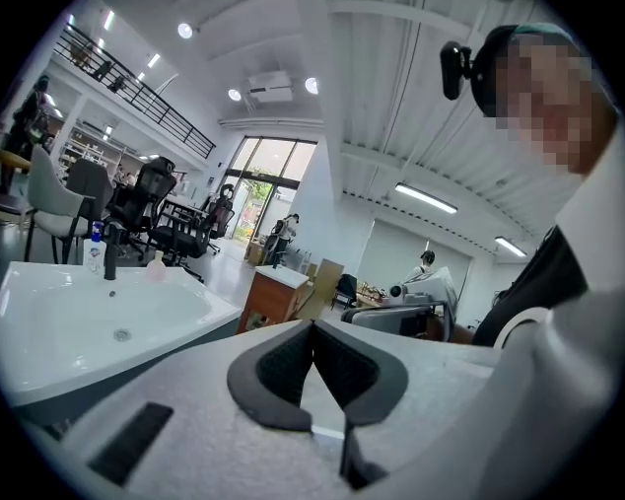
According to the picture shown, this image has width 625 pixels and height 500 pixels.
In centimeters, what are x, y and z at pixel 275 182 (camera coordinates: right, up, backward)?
(-130.3, 236.8, -490.4)

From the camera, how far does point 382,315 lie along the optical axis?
12.1cm

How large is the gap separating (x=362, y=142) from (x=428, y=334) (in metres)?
2.62

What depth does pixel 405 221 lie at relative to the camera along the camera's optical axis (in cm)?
379.0

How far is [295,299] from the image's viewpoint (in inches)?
54.56

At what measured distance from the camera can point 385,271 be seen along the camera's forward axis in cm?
388.2

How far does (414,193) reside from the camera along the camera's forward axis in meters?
2.10

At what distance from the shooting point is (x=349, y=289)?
3522mm

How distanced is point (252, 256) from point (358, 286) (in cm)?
290.3

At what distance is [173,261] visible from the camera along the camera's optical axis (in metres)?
1.21

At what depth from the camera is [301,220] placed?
4274mm

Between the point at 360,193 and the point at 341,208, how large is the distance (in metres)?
0.67

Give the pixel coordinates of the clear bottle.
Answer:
[93, 250]

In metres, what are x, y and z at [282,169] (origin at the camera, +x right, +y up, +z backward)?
(-1.079, 2.908, -4.902)

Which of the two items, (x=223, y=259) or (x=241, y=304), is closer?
(x=241, y=304)

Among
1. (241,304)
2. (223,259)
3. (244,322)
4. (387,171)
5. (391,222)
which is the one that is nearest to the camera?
(244,322)

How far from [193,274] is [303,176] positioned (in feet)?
13.40

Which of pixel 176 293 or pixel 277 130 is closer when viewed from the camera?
pixel 176 293
